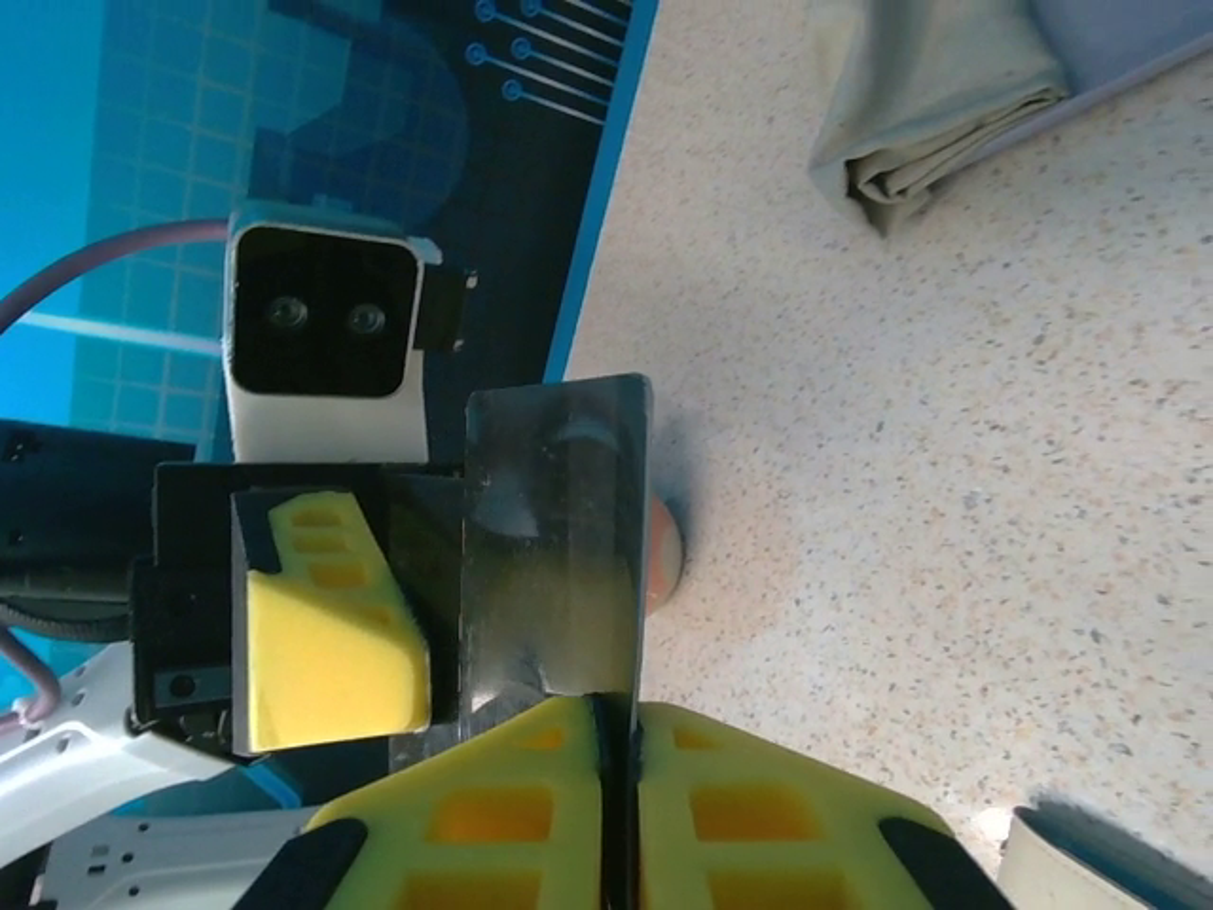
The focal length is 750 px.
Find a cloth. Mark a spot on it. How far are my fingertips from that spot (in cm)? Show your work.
Where the fingertips would meet: at (620, 738), depth ≈ 9.3 cm
Cloth: at (937, 74), depth ≈ 33.6 cm
Ahead = object depth − fingertip depth = 33.6 − 9.3 = 24.3 cm
Right of the fingertips ≈ 14.8 cm
Down from the fingertips ≈ -21.2 cm
Distance = √(ahead² + right² + down²) = √(24.3² + 14.8² + (-21.2)²) = 35.5 cm
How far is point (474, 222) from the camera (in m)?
0.72
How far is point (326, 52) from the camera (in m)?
0.62
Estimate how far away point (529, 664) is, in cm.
11.1
